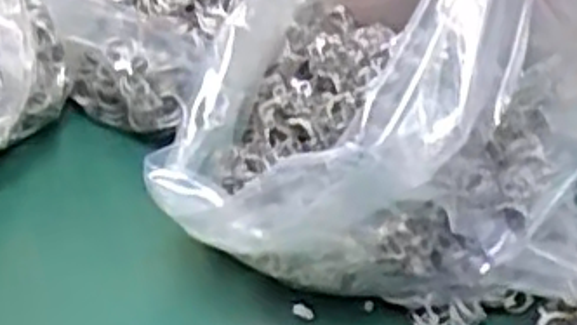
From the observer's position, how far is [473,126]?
0.43 meters

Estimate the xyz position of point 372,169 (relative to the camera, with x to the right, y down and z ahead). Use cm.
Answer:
(3.4, 0.3, 41.2)

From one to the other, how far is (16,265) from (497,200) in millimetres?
259

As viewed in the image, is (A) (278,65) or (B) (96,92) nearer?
(A) (278,65)

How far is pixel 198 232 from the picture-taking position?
0.47 meters

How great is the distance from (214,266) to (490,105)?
18.0cm

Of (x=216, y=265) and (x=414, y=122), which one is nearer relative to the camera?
(x=414, y=122)

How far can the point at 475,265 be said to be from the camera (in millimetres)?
517

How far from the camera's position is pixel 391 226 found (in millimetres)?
485

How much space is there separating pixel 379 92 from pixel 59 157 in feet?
0.86

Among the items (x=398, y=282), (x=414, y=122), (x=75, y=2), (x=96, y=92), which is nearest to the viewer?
(x=414, y=122)

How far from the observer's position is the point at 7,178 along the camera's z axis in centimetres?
58.4

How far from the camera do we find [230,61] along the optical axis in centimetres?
52.9

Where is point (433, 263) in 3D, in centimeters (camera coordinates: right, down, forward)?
(7.3, 5.1, 51.6)

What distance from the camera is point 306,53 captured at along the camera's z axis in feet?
1.76

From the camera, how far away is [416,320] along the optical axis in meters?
0.52

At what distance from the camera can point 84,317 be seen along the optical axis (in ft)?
1.68

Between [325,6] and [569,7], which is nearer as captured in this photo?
[325,6]

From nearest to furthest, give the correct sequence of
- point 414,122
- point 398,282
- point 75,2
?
point 414,122, point 398,282, point 75,2

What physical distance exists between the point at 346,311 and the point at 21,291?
0.17 meters

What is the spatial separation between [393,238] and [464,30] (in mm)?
113

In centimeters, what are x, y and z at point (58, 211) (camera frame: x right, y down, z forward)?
(-13.6, 2.9, 57.0)

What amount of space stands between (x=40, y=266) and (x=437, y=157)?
234 millimetres
